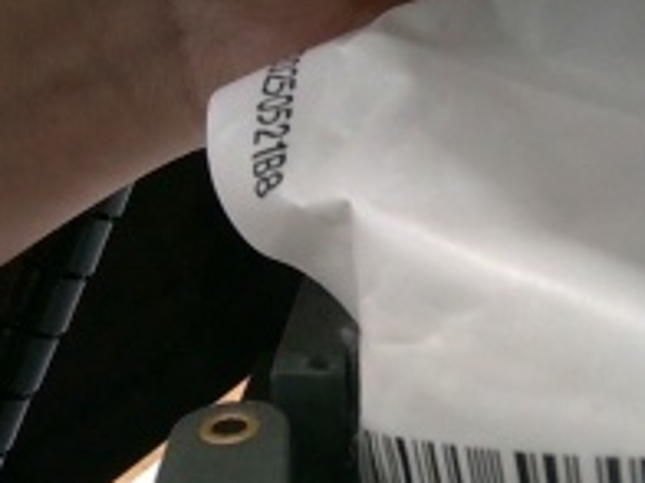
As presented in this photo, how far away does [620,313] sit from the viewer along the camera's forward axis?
0.064m

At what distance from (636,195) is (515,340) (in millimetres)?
20

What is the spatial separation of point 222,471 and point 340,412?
0.016m

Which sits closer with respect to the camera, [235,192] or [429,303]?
[429,303]

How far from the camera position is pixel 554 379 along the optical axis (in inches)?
2.60

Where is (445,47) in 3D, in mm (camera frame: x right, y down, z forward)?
(16, -24, 89)

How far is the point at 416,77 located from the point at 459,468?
47mm

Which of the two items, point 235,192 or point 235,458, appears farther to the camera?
point 235,192

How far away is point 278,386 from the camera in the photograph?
8.3cm

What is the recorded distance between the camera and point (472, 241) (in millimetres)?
70

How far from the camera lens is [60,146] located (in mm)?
106

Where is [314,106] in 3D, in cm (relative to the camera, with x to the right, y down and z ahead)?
(-0.1, -1.7, 9.4)

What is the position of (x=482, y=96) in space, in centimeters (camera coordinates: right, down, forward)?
(2.0, -1.8, 8.6)

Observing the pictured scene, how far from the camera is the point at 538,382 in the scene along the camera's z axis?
2.62 inches

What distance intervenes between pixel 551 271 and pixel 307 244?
0.100ft

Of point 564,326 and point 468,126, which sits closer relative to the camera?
point 564,326

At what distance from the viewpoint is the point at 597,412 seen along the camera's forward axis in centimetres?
6.3

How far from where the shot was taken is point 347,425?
0.267 ft

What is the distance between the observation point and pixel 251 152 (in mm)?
97

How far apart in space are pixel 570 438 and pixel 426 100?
4.5cm
